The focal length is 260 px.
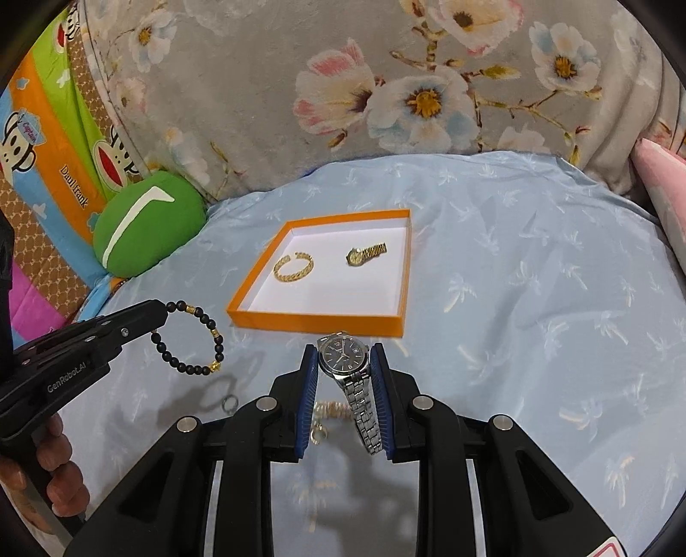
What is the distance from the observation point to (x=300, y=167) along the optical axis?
0.566 meters

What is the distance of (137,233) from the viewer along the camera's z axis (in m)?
0.516

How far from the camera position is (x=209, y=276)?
1.409 ft

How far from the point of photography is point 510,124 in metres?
0.371

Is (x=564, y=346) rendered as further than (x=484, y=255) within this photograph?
No

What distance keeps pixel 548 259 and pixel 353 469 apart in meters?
0.319

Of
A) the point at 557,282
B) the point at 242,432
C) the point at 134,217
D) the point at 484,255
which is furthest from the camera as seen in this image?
the point at 134,217

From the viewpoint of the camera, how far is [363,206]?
44.6cm

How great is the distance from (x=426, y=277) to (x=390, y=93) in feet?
1.177

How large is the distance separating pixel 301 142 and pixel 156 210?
0.412 m

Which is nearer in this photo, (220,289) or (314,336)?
(314,336)

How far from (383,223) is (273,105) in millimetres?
346

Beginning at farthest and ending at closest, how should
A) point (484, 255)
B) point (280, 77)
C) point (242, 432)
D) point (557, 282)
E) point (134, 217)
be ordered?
point (134, 217)
point (280, 77)
point (484, 255)
point (557, 282)
point (242, 432)

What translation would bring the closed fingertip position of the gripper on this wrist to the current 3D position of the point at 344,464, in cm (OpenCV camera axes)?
(-0.1, 10.0, 4.4)

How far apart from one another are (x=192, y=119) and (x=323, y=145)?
1.071 ft

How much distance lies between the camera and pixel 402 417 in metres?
0.072

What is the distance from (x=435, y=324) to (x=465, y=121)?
0.414m

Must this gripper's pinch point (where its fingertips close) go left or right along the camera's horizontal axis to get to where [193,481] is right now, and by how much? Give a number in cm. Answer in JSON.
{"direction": "left", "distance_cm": 3.9}

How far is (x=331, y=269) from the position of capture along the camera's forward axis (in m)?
0.358

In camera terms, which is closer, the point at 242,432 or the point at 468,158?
the point at 242,432

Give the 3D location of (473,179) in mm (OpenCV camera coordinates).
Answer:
(225, -191, 400)

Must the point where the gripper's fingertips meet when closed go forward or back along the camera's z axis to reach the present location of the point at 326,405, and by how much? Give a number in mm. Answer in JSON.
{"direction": "forward", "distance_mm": 81}

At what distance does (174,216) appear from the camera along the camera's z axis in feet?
1.855

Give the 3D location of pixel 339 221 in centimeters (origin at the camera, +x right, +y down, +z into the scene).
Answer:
(-0.8, -10.6, 41.1)

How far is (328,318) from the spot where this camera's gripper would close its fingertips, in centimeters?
12.9

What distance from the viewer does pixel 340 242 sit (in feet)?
1.310

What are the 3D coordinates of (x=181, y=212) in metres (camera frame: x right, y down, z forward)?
(-0.425, -0.197, 0.577)
